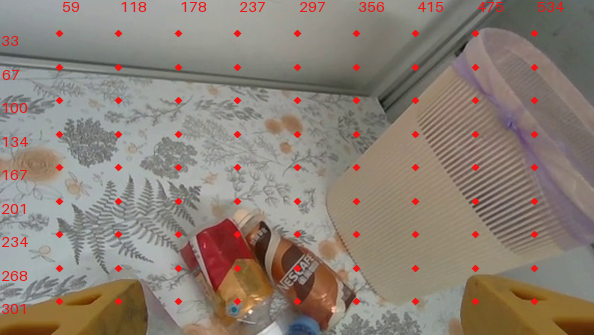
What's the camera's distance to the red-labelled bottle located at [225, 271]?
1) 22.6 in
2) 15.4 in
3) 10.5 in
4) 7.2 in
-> 2
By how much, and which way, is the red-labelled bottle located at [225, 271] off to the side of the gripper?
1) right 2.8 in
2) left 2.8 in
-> 2
